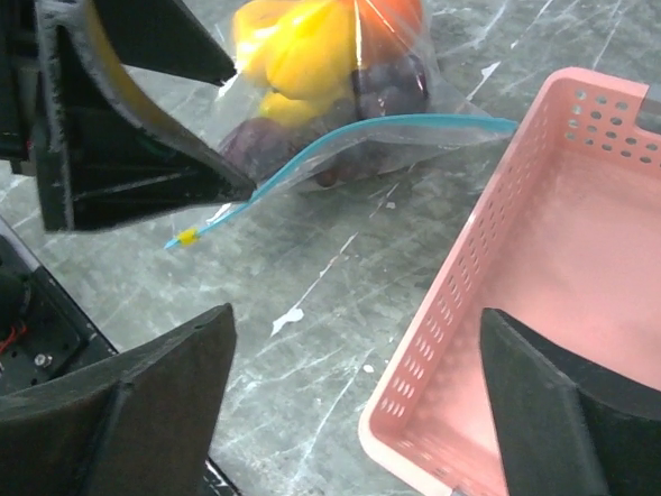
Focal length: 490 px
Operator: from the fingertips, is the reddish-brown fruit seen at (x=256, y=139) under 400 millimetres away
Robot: yes
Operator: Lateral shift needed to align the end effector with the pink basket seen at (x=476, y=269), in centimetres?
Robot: From here, 8 centimetres to the right.
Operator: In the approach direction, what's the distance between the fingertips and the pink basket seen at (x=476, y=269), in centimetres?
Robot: About 14 centimetres along the axis.
